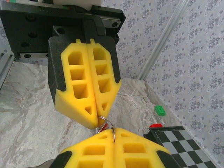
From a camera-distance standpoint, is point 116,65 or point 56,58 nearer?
point 56,58

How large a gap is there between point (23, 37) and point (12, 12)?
0.83 inches

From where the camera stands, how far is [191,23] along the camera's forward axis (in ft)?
2.225

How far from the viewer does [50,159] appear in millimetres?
309

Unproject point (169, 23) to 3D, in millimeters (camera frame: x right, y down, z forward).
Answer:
(318, -342, 761)

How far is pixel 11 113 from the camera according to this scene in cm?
37.4

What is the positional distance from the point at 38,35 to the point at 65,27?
2.2 centimetres

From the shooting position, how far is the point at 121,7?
2.082 ft

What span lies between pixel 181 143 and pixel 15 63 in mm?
709

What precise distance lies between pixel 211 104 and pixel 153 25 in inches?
18.90

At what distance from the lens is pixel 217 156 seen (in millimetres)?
528

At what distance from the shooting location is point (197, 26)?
65.2cm

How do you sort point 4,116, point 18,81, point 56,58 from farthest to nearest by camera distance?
point 18,81
point 4,116
point 56,58

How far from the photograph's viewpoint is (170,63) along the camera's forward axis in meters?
0.768

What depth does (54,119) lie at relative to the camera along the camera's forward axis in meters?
0.408

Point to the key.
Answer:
(102,127)

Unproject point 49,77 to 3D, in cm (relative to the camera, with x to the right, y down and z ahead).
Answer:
(-5.0, -0.6, 10.8)

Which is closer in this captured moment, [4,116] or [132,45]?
[4,116]
